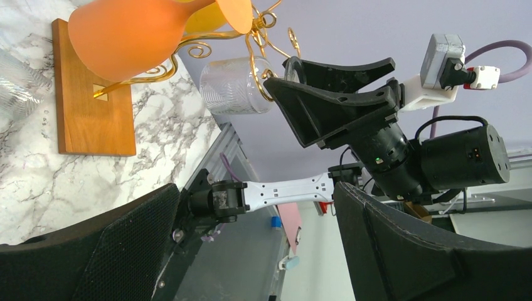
[INFO] end effector lateral offset to the marble: 11.7 in to the left
[INFO] forward gap from the fingertips along the gripper's axis to the marble: 5.3 in
